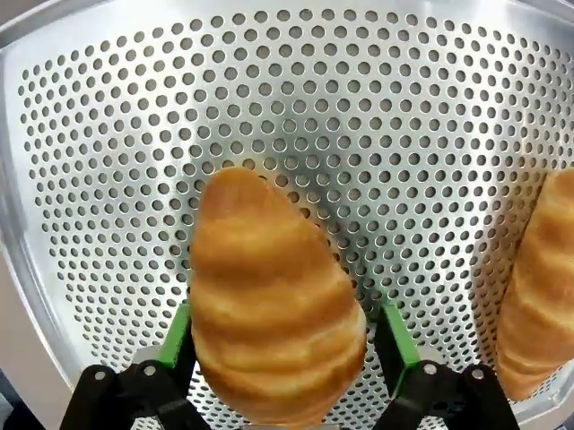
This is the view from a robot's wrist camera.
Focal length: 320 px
(1) So how far away from us is the perforated tray seen at (404,117) in this picture, in inches?
Solution: approx. 4.5 in
(2) What depth would a depth sensor at the camera report for point (402,407), in inches?
Solution: approx. 2.9 in
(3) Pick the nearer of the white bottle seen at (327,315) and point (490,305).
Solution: I can't tell, because I don't see any white bottle.
(4) Find a croissant and give the pixel.
Solution: (270,287)
